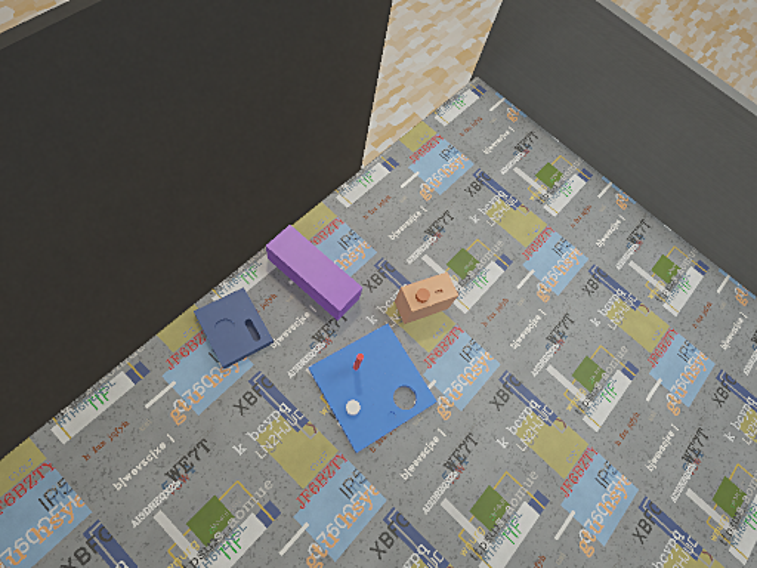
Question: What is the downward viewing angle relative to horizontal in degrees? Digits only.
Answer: 66

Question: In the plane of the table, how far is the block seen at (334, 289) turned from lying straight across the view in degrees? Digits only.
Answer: 41

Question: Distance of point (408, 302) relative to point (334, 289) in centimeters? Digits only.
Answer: 10.7

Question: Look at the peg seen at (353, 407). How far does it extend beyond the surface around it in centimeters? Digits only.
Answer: 1.0

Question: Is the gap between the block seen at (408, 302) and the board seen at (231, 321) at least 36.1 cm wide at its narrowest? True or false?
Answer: False.

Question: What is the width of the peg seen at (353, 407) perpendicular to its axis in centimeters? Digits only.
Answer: 1.9

